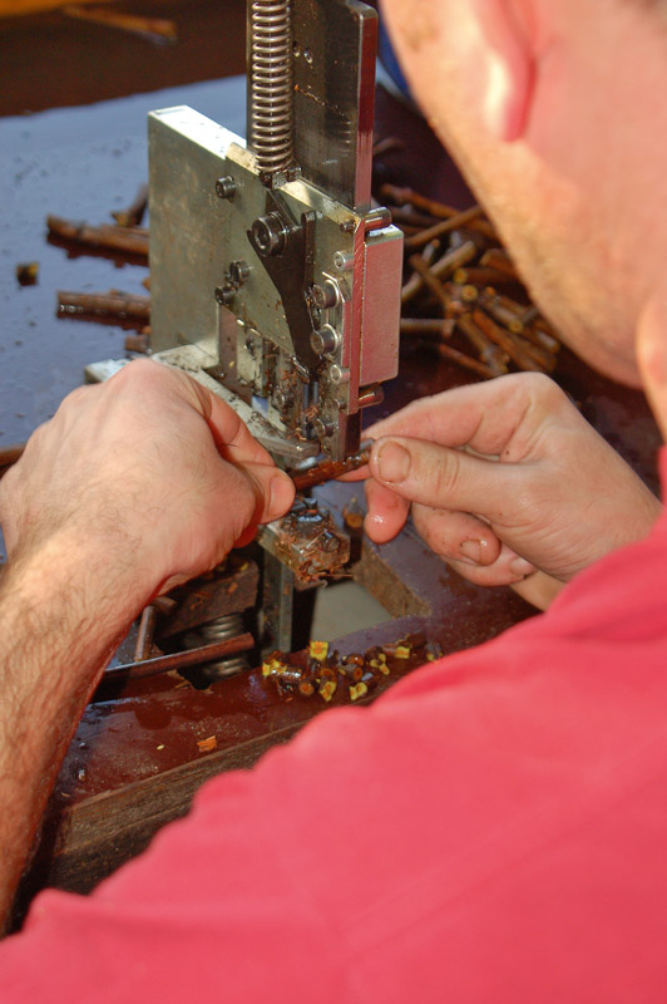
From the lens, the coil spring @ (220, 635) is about 33.6 in away.
